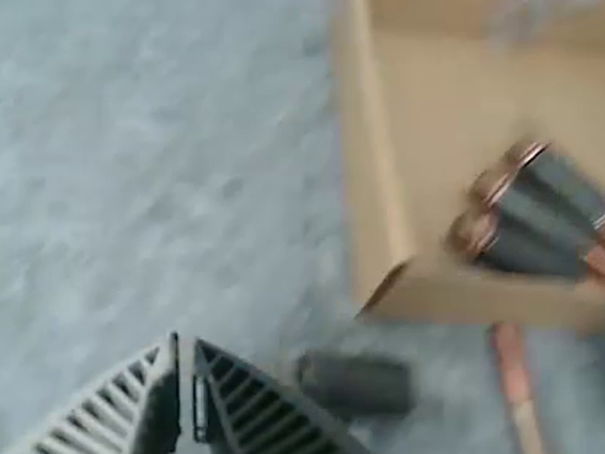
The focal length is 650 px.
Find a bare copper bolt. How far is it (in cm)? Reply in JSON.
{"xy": [530, 441], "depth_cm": 18.7}
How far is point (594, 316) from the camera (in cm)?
19.5
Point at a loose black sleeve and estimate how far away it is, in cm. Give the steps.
Position in the image: (359, 384)
Endpoints: (298, 384), (410, 384)
Apparent size = 410 - 298 = 112 px
Physical size ~ 3.0 cm
Distance = focal length * physical size / apparent size = 650 * 3.0 / 112 = 17.4 cm
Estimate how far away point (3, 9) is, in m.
0.22
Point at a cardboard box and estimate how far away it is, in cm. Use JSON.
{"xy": [365, 130], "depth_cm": 19.9}
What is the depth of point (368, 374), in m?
0.17
